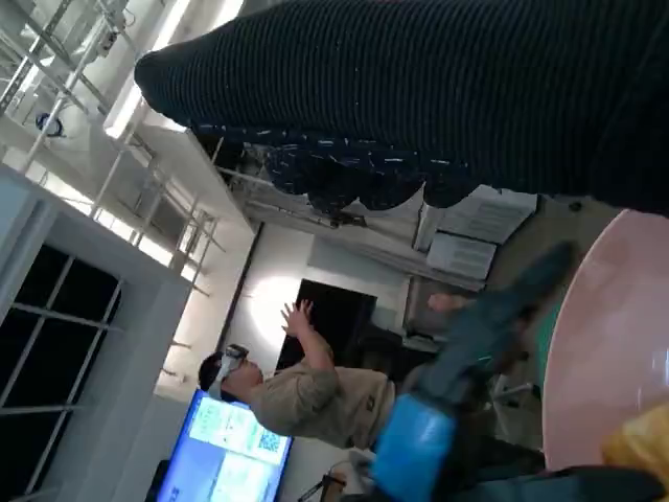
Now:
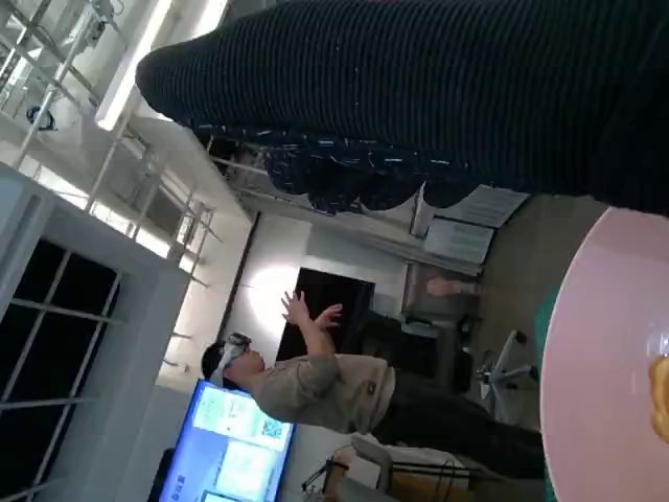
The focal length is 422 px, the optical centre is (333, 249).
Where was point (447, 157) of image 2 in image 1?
on the gripper
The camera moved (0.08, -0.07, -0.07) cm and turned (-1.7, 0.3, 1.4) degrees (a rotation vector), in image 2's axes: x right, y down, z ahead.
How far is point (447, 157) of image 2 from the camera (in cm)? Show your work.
Same point in image 1: it moves with the camera, so can't triangulate
Depth ≈ 7.6 cm
